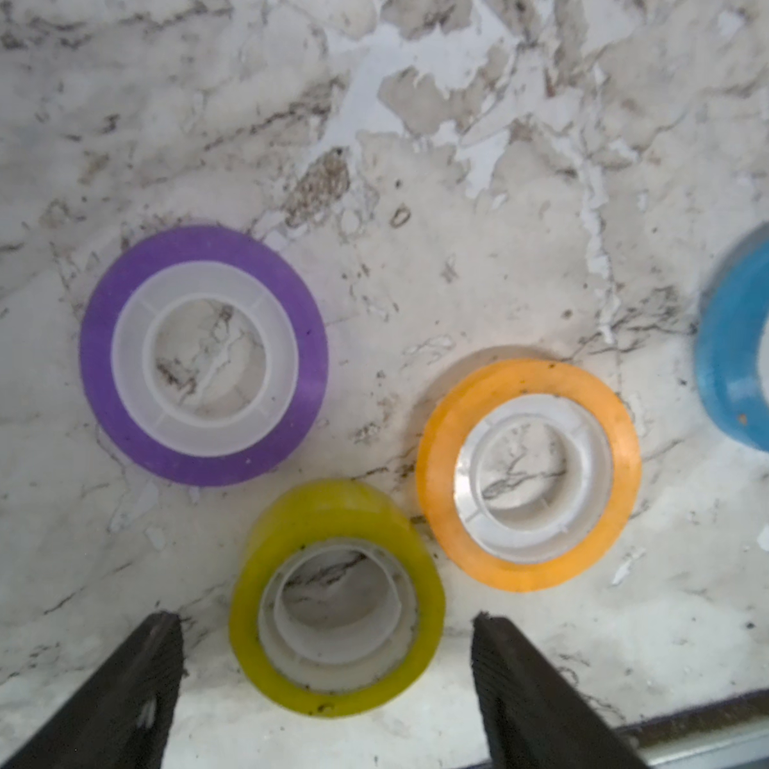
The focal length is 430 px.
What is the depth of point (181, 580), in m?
0.11
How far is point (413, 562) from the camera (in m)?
0.10
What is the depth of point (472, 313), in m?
0.10
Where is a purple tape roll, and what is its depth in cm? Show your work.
Position in the image: (219, 247)
Edges: (80, 356), (327, 356)
Span in the image = 327 - 80 = 247 px
Actual span: about 5.4 cm
Distance from the camera = focal length * actual span / span in the image = 430 * 5.4 / 247 = 9.4 cm
